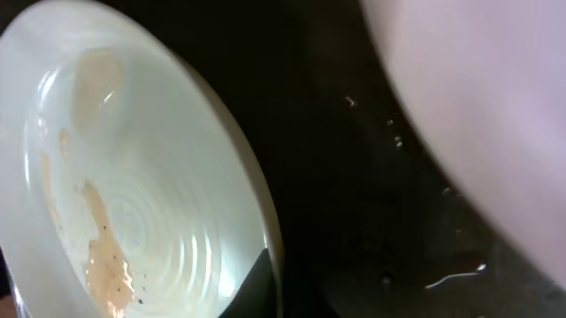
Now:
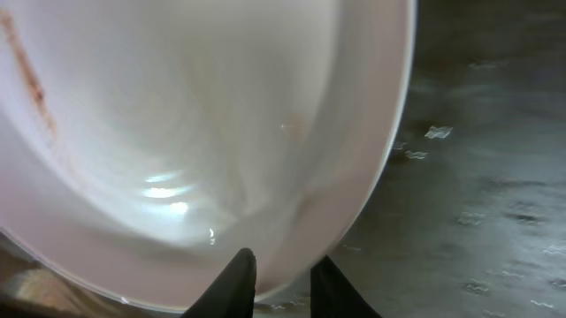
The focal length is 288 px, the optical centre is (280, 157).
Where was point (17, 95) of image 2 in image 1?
[166, 189]
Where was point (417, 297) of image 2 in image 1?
out of view
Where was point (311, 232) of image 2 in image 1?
out of view
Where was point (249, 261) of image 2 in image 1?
on the gripper
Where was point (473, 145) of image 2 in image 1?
out of view
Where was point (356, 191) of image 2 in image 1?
out of view
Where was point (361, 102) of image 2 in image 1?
out of view
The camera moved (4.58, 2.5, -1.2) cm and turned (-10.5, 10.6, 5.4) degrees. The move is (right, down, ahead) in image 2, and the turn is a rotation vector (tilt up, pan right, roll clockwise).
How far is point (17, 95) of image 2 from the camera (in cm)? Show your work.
In image 1: (166, 189)
Lens distortion: small
With the camera's turn undone = (166, 189) rotated by (10.5, -10.6, -5.4) degrees = (101, 151)
Shift in x = 101 − 17 = 84 px
Pixels from centre = 101 − 280 = -179 px
Depth = (focal length × move right − pixels from centre × move ahead) / shift = (288 × 4.58 − (-179) × (-1.2)) / 84 = (1319.04 − 214.8) / 84 = 1104.24 / 84 = 13.1 cm
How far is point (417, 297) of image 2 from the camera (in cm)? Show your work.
In image 1: out of view, so can't triangulate
Depth by eye ≈ 10.8 cm
